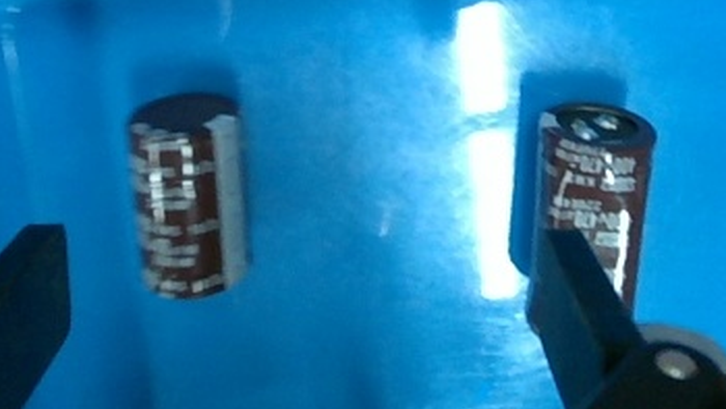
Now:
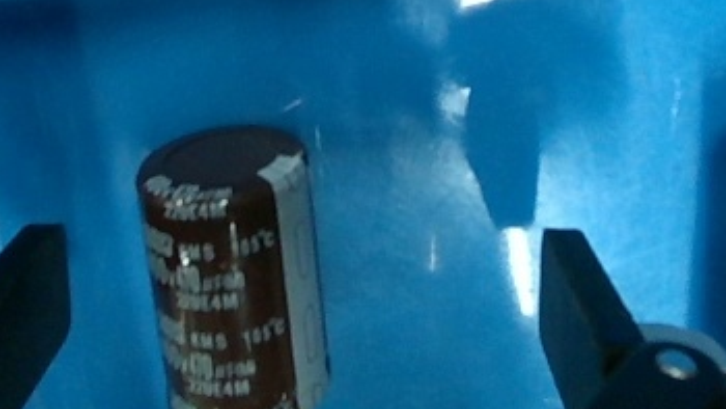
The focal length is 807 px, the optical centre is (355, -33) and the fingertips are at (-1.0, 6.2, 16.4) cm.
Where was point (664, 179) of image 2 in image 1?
[491, 146]
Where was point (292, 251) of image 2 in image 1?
[223, 176]
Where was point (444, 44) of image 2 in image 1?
[344, 47]
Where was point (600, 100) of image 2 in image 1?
[450, 92]
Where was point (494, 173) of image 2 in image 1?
[371, 134]
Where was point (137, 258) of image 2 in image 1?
[123, 174]
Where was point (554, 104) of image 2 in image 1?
[418, 92]
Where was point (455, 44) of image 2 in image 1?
[351, 47]
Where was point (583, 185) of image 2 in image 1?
[434, 148]
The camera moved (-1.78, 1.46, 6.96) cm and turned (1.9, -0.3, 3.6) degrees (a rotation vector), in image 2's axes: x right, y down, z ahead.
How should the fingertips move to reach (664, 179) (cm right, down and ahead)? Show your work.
Match in image 1: (491, 146)
Lens distortion: small
With the camera's turn undone = (491, 146) rotated by (-1.9, 0.3, -3.6) degrees = (508, 165)
Disparity in x = 508 - 664 = -156 px
Pixels from centre = 508 - 355 = 153 px
Depth = (focal length × move right - pixels from centre × move ahead) / disparity = (807 × (-1.78) - 153 × 6.96) / (-156) = (-1436.46 - 1064.88) / (-156) = -2501.34 / (-156) = 16.0 cm
Right of the camera = (x - centre x) × depth / focal length = (664 - 355) × 16.0 / 807 = 6.1 cm
Down from the camera = (y - centre y) × depth / focal length = (179 - (-33)) × 16.0 / 807 = 4.2 cm
From the fingertips = (right, down, depth) - fingertips = (6.1, 4.2, 16.0) - (-1.0, 6.2, 16.4) = (7.1, -2.0, -0.4) cm
Between the fingers? no
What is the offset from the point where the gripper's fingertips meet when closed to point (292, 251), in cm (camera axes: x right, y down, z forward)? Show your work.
Match in image 1: (223, 176)
Lens distortion: small
With the camera's turn undone = (223, 176) rotated by (-1.9, 0.3, -3.6) degrees = (240, 212)
Disparity in x = 240 - 292 = -52 px
Pixels from centre = 240 - 355 = -115 px
Depth = (focal length × move right - pixels from centre × move ahead) / disparity = (807 × (-1.78) - (-115) × 6.96) / (-52) = (-1436.46 - (-800.4)) / (-52) = -636.06 / (-52) = 12.2 cm
Right of the camera = (x - centre x) × depth / focal length = (292 - 355) × 12.2 / 807 = -1.0 cm
Down from the camera = (y - centre y) × depth / focal length = (251 - (-33)) × 12.2 / 807 = 4.3 cm
From the fingertips = (right, down, depth) - fingertips = (-1.0, 4.3, 12.2) - (-1.0, 6.2, 16.4) = (0.0, -1.9, -4.2) cm
Between the fingers? no
